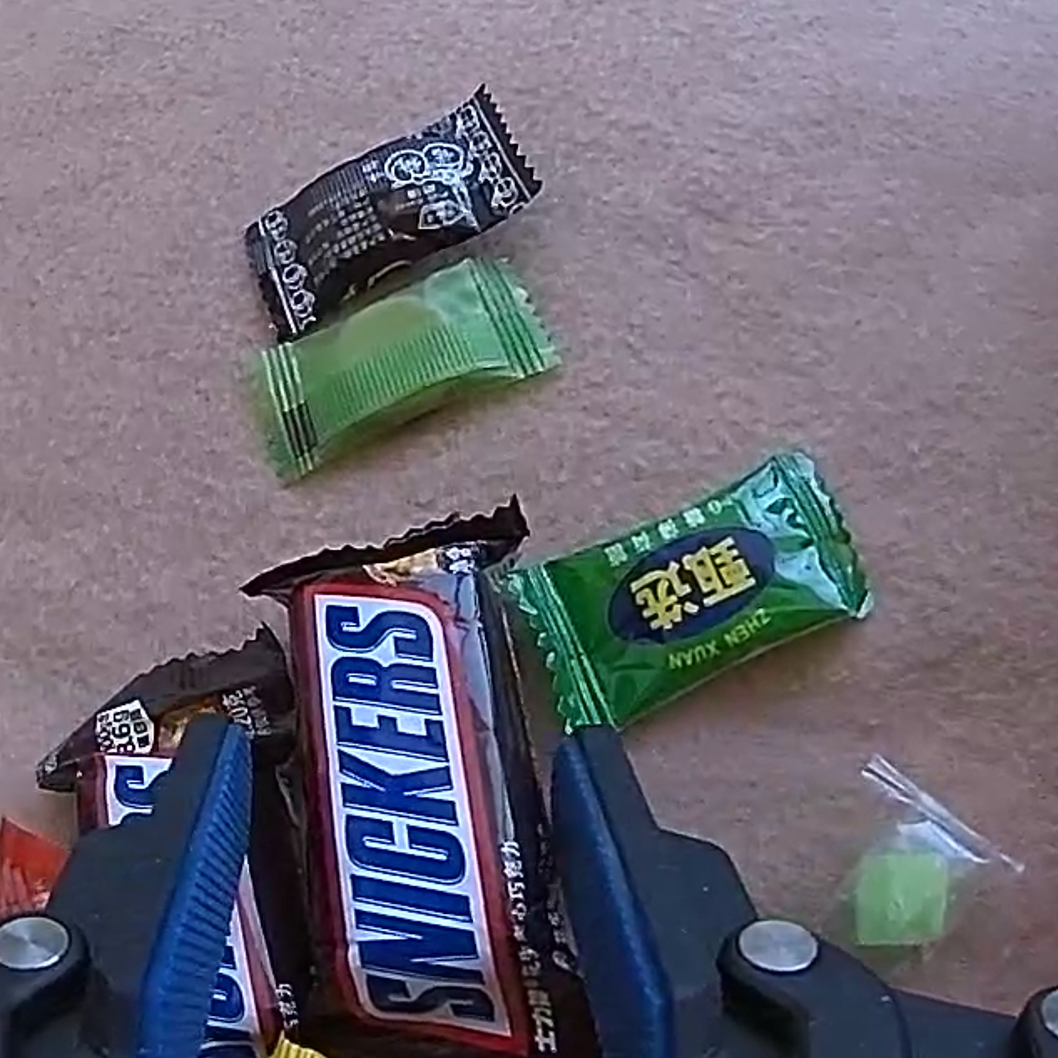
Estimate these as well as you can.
Reading this image like a line of Arabic text, which would you reach first, the green sachet seen at (694, 614) or the black sachet seen at (393, 221)?
=> The green sachet.
If you trim the photo inward from its left edge, which gets cut off first, the green sachet seen at (694, 614) or the black sachet seen at (393, 221)?
=> The black sachet.
